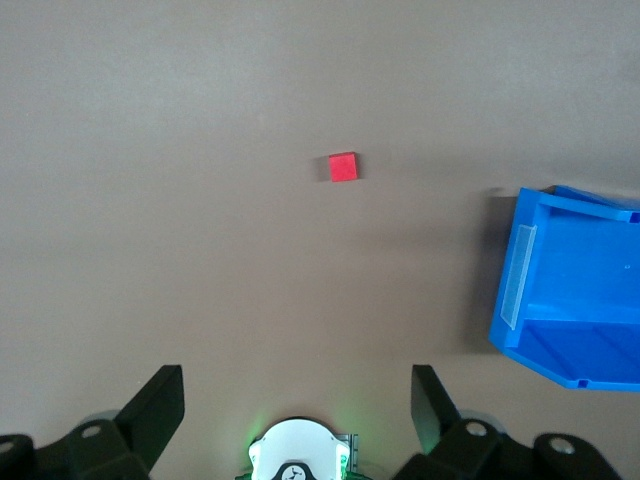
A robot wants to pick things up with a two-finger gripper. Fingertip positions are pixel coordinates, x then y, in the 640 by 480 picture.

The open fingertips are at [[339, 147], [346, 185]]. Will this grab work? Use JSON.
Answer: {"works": true}

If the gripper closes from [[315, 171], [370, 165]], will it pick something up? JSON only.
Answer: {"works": true}

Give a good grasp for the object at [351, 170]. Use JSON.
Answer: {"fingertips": [[323, 169], [362, 164]]}

